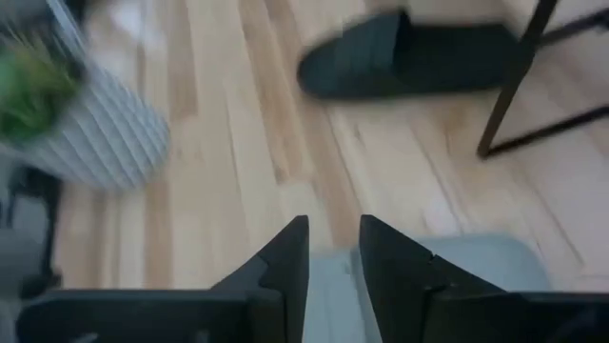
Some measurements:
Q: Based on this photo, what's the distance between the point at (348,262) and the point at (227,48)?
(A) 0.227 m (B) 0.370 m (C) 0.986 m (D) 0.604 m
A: B
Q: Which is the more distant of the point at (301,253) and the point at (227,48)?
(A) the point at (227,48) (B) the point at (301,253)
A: A
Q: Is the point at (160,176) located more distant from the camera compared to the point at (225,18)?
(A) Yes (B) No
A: B
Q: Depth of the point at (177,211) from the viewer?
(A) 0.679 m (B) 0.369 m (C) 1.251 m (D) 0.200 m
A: B
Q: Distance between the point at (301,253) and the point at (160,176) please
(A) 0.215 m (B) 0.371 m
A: B
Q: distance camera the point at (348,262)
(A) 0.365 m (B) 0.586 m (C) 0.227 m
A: C
